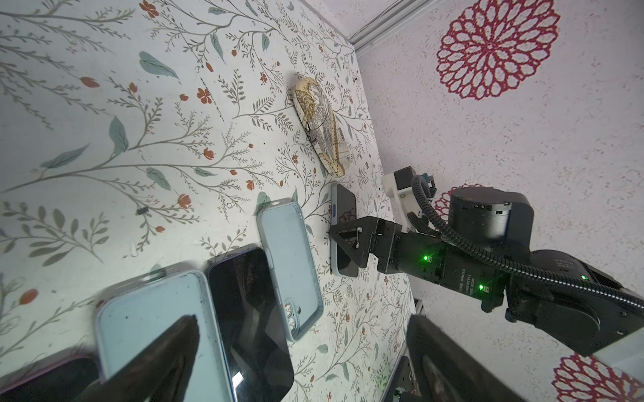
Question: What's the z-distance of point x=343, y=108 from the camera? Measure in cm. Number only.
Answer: 48.2

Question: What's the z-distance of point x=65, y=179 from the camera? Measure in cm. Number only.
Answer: 14.7

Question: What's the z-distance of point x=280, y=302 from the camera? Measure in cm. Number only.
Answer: 25.3

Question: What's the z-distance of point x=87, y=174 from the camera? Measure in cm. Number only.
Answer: 15.5

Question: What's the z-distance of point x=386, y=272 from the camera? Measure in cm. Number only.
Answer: 29.2

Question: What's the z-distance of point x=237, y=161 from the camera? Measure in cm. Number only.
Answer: 25.0

